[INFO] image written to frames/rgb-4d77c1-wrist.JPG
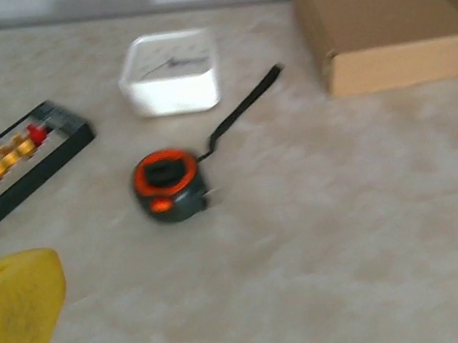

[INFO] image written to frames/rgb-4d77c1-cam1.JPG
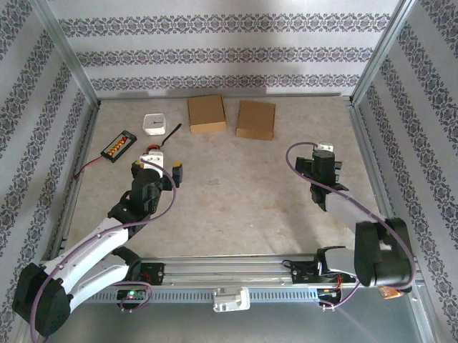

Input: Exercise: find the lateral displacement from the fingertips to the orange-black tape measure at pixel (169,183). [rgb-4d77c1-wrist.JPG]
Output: The sideways correction needed to align the end effector with the orange-black tape measure at pixel (169,183) is 69 mm left.
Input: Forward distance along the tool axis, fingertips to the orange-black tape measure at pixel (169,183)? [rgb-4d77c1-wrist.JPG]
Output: Along the tool axis, the orange-black tape measure at pixel (169,183) sits beyond the tool tip by 179 mm.
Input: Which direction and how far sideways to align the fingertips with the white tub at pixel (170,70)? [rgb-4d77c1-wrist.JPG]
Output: The left-right offset of the white tub at pixel (170,70) with respect to the end effector is 90 mm left.
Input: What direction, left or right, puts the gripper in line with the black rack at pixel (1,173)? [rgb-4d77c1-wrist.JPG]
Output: The side of the gripper that the black rack at pixel (1,173) is on is the left.
